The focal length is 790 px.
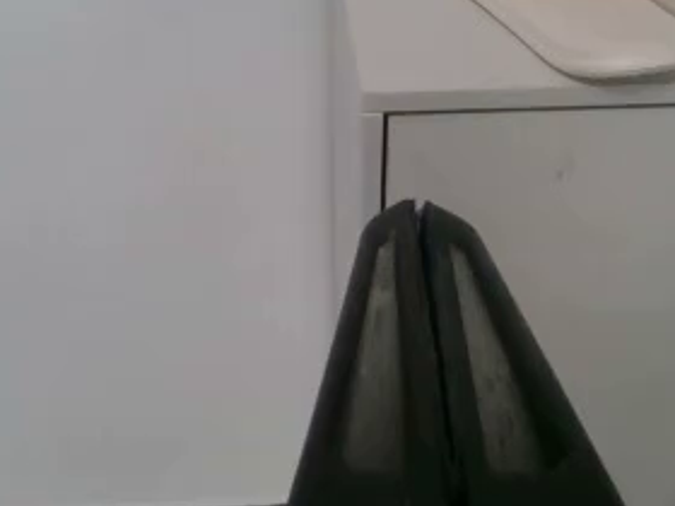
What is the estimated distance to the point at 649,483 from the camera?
1.599 feet

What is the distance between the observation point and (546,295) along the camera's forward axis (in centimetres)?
37.5

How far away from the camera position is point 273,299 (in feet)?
2.235

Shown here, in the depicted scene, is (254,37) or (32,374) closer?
(254,37)

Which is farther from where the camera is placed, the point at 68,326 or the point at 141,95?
the point at 68,326

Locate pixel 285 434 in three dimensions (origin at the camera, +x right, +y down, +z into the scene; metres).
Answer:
(-0.052, 0.182, 0.786)

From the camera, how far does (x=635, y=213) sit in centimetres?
35.0

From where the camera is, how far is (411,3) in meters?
0.377

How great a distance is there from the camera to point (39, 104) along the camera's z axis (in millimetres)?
566

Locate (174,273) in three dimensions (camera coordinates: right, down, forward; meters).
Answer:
(-0.136, 0.017, 0.659)

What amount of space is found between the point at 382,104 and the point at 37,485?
0.670 meters

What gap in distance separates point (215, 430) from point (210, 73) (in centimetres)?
37.4

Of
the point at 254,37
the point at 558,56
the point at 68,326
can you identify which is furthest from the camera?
the point at 68,326

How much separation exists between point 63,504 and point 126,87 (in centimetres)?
48.8

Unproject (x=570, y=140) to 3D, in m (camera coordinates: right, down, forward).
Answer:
(0.096, -0.046, 0.323)

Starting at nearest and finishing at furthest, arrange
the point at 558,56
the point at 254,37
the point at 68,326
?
the point at 558,56 < the point at 254,37 < the point at 68,326

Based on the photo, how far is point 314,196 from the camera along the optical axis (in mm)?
624

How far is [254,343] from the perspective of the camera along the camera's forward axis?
710 mm

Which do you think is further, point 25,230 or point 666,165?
point 25,230

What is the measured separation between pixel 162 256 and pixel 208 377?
142 millimetres

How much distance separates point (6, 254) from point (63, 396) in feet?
0.543

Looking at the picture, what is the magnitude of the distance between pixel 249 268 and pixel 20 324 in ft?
0.673

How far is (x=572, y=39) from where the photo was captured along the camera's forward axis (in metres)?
0.315
